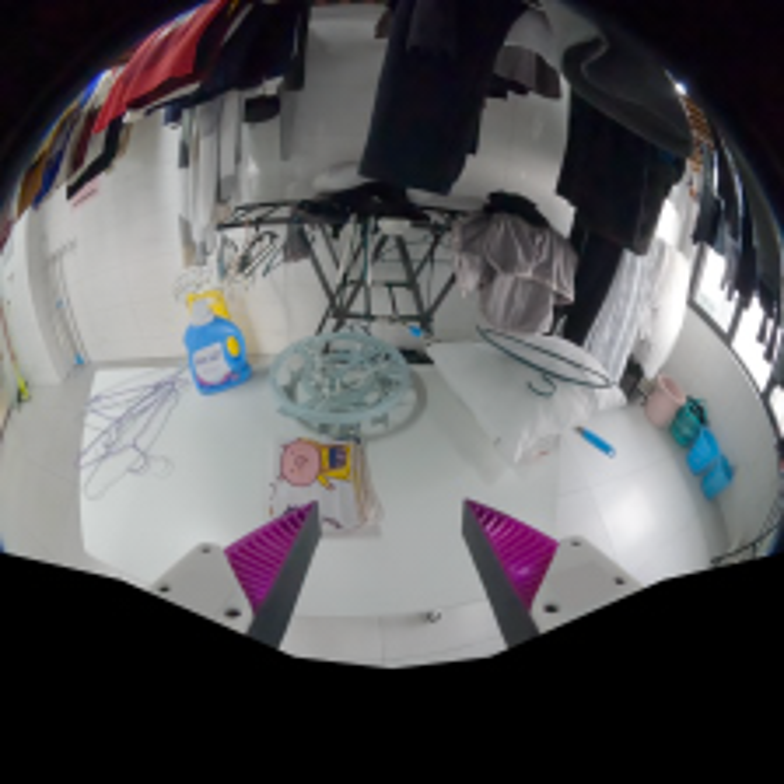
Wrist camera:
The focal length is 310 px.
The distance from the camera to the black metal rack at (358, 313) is 1334 mm.
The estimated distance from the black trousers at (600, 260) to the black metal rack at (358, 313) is 1186 mm.
